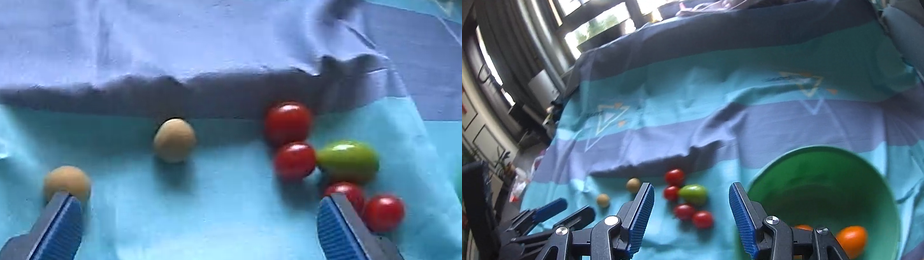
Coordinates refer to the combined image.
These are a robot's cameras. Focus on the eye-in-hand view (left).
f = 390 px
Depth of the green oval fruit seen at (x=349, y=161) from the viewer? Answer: 9.4 inches.
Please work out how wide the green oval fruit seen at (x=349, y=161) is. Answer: 1.1 inches.
